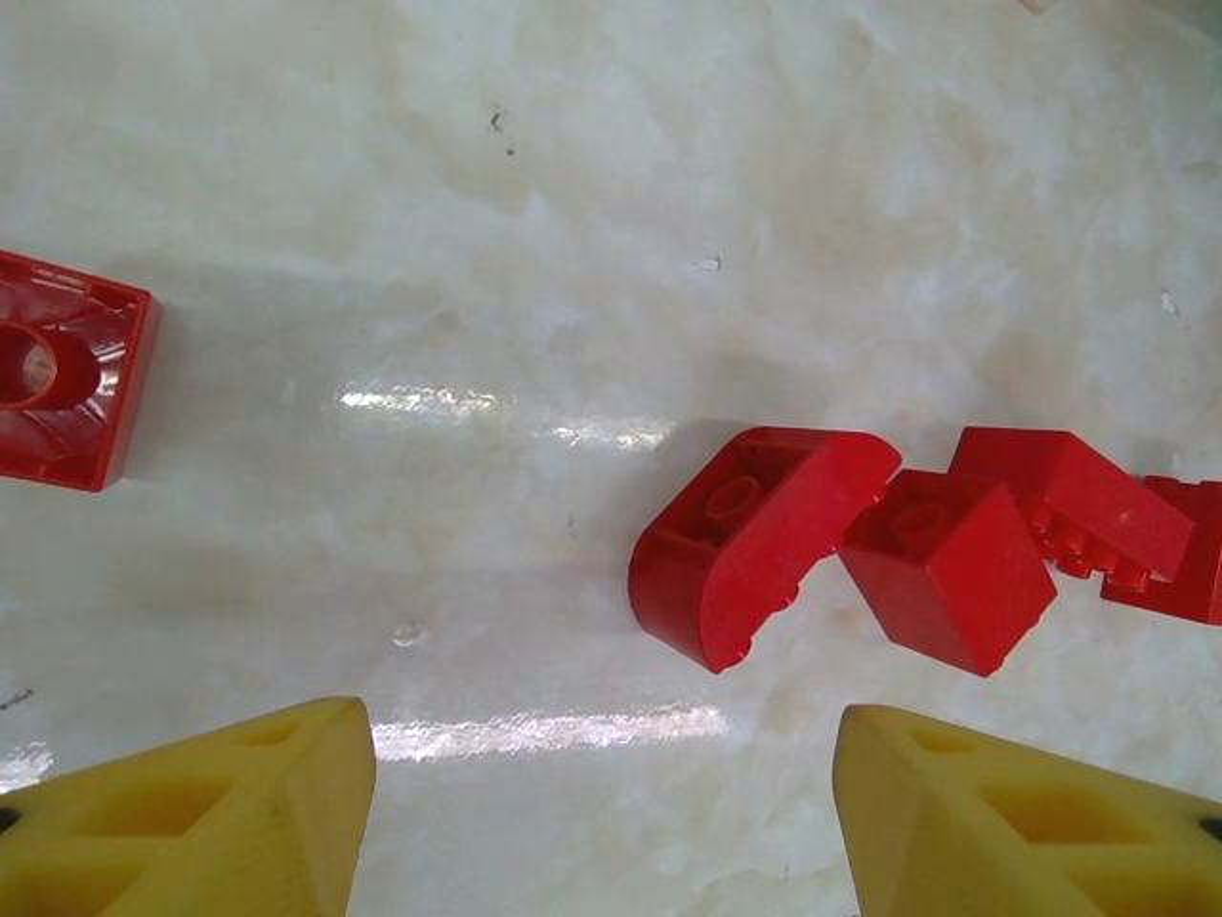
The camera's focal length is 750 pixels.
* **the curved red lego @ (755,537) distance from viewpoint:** 15 cm.
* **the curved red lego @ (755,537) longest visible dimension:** 6 cm.
